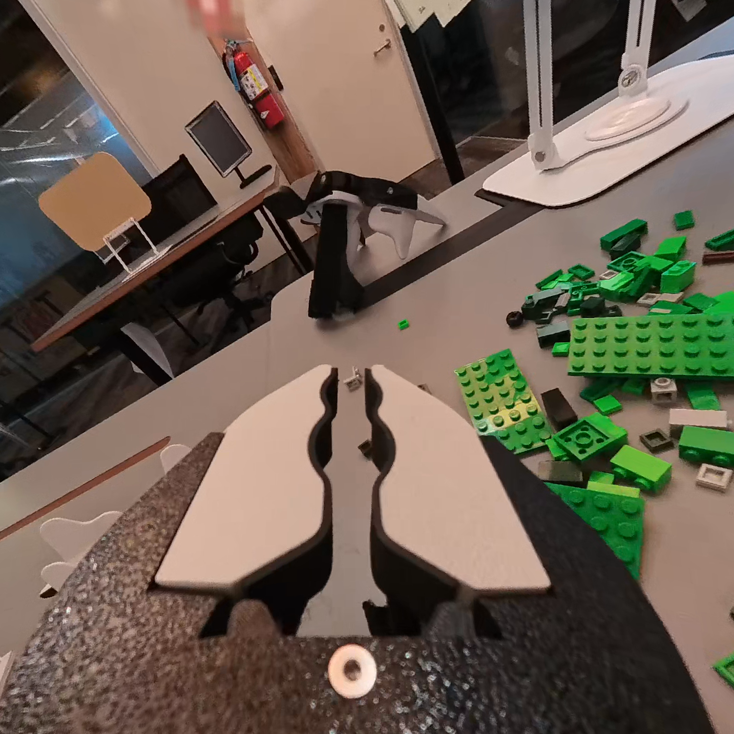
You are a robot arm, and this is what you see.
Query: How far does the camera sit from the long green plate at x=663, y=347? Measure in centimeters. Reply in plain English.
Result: From the viewpoint of this photo, the long green plate at x=663, y=347 is 17.5 centimeters away.
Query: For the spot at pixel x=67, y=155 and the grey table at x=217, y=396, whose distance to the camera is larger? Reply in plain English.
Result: Between the spot at pixel x=67, y=155 and the grey table at x=217, y=396, the greater distance from the camera belongs to the spot at pixel x=67, y=155.
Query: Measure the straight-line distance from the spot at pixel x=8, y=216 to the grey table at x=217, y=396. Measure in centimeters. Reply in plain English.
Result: Between the spot at pixel x=8, y=216 and the grey table at x=217, y=396, the distance is 428.3 centimeters.
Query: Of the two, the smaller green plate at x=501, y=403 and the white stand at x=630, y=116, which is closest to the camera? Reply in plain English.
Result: Out of the smaller green plate at x=501, y=403 and the white stand at x=630, y=116, closest to the camera is the smaller green plate.
